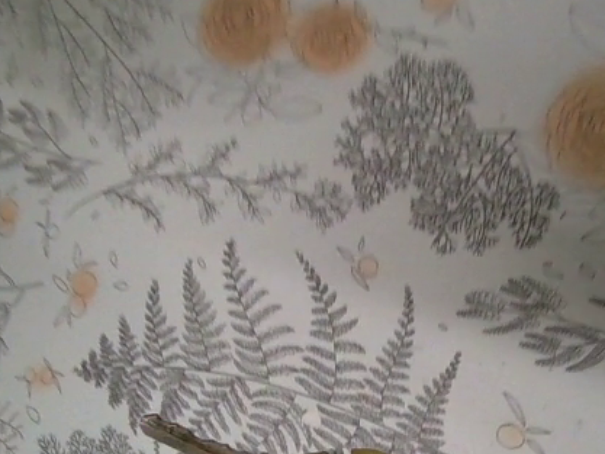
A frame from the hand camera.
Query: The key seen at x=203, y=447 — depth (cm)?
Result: 21.3 cm
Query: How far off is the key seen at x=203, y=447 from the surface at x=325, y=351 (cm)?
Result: 6.2 cm
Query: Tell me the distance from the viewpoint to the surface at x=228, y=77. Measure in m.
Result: 0.237 m
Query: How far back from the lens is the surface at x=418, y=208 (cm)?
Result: 19.9 cm
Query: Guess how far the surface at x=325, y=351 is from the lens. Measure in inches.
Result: 7.9 in
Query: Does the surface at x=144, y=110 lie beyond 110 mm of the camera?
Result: yes
